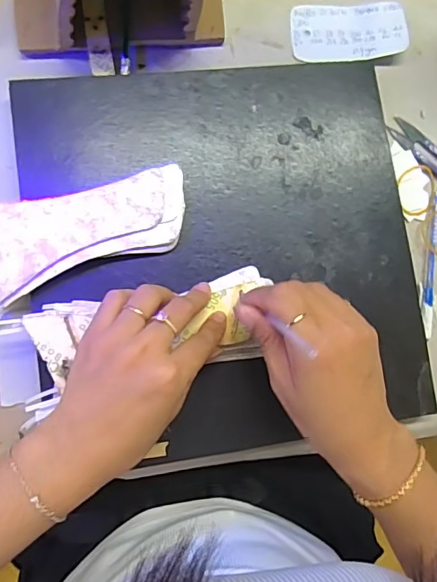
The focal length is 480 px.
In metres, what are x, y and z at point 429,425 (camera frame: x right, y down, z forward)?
(0.188, 0.120, 0.428)

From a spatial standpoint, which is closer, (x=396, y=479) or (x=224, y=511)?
(x=396, y=479)

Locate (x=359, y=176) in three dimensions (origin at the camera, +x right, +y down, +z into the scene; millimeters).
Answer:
(118, -96, 398)

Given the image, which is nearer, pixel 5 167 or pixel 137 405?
pixel 137 405

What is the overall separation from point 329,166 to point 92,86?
202 mm

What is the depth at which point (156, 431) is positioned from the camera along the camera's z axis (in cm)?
29.5

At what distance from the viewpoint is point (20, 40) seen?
383 mm

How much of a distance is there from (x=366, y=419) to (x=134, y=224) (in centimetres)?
20.9

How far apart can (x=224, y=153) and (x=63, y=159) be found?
0.127 metres

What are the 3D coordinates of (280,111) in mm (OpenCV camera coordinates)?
(51, -148, 392)

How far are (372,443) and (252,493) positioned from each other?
15.1 centimetres

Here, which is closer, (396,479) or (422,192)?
(396,479)

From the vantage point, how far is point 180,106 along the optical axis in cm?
38.2

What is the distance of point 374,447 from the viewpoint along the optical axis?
0.967 feet

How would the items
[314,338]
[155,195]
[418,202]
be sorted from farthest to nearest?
[418,202] → [155,195] → [314,338]

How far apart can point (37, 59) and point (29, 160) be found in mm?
88

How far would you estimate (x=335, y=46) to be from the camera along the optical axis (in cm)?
42.4

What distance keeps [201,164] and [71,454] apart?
0.232 meters

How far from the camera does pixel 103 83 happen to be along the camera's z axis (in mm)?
380

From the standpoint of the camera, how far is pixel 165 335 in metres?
0.295

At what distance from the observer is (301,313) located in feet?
0.929

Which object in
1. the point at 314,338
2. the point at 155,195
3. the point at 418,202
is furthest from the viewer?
the point at 418,202

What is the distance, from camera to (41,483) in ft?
0.913
